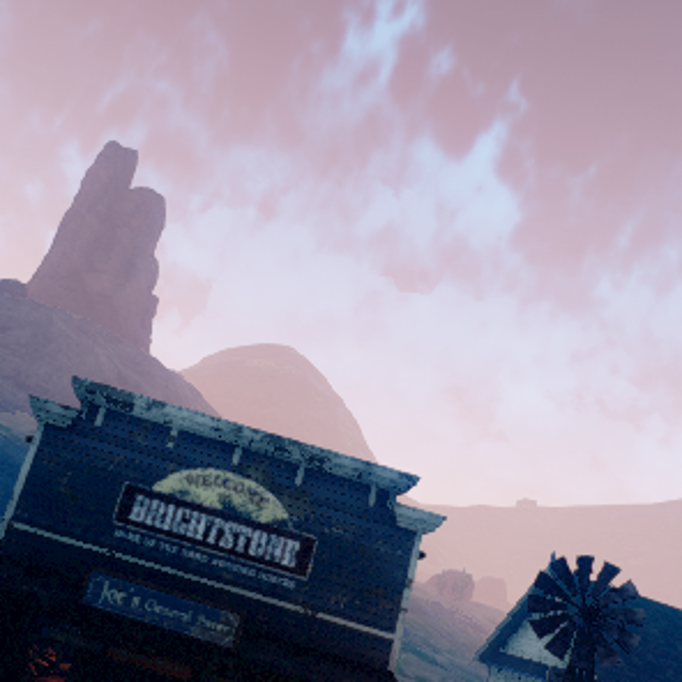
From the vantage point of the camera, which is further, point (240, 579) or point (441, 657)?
point (441, 657)

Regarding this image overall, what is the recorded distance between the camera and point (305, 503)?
18.5 m

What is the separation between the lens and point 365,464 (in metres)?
18.8

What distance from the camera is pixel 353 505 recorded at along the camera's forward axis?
61.4 feet

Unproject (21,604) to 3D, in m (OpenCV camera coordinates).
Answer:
(-6.79, 5.59, 14.69)

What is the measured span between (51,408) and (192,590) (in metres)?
5.69

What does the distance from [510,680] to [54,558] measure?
30311mm

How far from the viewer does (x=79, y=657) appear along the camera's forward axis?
14.8 metres

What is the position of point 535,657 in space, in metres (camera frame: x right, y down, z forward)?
(9.57, 16.16, 38.48)

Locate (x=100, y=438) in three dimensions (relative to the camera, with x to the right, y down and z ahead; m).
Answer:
(-6.19, 2.51, 18.01)

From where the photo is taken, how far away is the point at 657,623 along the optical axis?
38.7m

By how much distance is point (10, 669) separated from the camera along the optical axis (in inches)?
652

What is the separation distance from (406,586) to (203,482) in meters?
5.62

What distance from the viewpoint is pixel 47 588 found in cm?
1551

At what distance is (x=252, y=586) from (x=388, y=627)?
345cm

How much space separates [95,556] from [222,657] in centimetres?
416

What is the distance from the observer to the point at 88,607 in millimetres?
14985

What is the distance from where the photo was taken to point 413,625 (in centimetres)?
7119

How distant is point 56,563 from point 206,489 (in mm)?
4007
